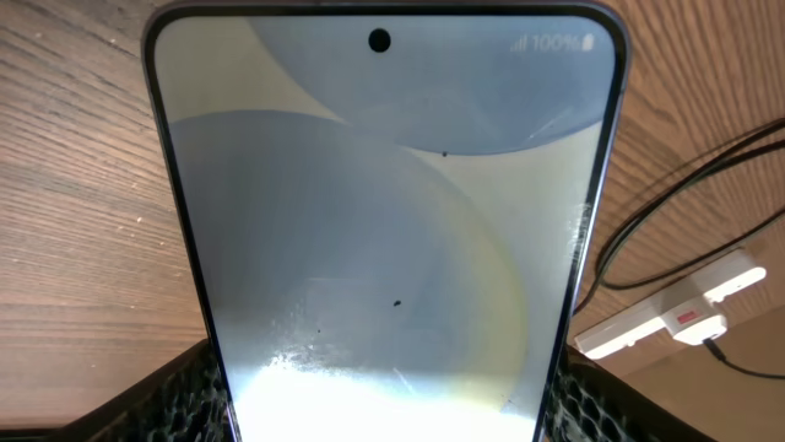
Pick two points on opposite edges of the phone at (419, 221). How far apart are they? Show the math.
Physical size ≈ 7.4 cm
Edge pixels: (182, 221), (594, 221)
Size in pixels = 594 - 182 = 412 px
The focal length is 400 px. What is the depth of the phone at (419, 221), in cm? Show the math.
Depth = focal length · physical size / size in pixels = 400 · 7.4 / 412 = 7.2 cm
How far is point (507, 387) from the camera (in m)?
0.09
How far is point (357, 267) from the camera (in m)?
0.08
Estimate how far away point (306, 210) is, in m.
0.07
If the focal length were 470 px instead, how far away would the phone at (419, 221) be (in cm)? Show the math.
Depth = focal length · physical size / size in pixels = 470 · 7.4 / 412 = 8.4 cm
